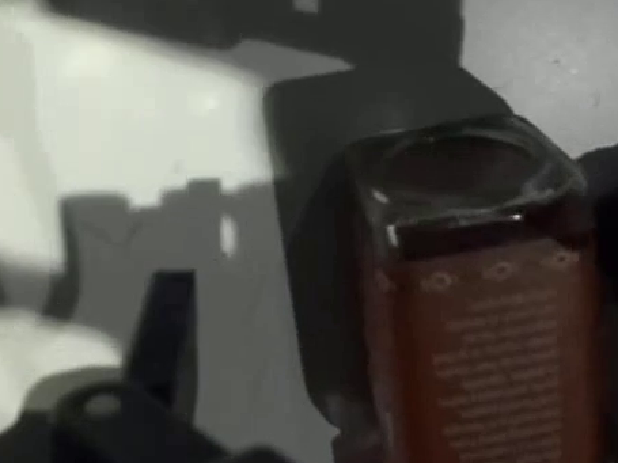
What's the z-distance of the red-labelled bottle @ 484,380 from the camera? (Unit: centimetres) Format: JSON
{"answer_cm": 19.7}
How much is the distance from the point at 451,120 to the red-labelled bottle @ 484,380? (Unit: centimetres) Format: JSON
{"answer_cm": 5.8}
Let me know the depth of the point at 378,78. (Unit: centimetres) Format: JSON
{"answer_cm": 21.5}
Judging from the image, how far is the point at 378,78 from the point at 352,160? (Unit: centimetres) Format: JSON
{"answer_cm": 1.9}
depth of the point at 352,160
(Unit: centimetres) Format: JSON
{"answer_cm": 21.3}
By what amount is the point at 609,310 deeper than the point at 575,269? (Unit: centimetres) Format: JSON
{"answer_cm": 3.2}
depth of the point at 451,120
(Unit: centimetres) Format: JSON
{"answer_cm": 22.0}
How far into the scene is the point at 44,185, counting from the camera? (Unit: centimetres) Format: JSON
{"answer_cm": 21.6}
